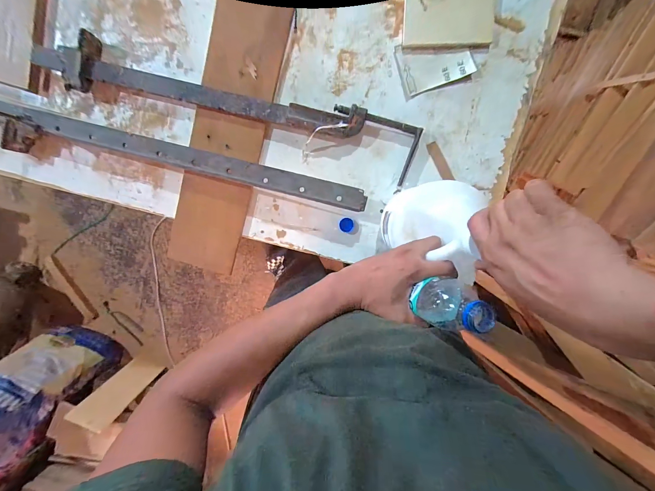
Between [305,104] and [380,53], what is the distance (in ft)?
0.582

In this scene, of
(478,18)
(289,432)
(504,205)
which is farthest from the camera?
(478,18)

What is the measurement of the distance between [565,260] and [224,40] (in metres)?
0.672

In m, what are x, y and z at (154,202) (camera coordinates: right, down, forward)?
(-0.382, -0.096, 0.628)

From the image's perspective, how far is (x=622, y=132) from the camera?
2.891 feet

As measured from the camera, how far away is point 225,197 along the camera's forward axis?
23.13 inches

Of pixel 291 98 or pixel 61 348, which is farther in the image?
pixel 61 348

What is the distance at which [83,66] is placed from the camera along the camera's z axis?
58.0 centimetres

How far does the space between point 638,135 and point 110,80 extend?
1.427 m

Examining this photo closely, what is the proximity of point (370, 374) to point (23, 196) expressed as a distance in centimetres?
197.7

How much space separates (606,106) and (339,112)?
38.06 inches

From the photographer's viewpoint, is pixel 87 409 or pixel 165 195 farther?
pixel 87 409

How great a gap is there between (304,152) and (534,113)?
113.9 centimetres

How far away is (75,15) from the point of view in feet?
1.940

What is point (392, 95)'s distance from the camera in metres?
0.575

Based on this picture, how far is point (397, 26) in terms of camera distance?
21.77 inches

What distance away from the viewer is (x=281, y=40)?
1.877ft

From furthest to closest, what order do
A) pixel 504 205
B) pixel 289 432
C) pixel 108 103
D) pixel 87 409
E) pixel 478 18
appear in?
pixel 87 409 > pixel 108 103 > pixel 478 18 > pixel 504 205 > pixel 289 432

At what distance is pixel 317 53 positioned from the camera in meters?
0.570

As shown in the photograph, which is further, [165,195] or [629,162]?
[629,162]

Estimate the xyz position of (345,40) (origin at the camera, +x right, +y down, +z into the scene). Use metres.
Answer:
(0.037, -0.409, 0.565)

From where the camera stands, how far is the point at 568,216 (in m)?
0.220

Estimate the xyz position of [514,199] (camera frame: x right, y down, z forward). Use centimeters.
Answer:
(17.1, -4.2, 25.9)
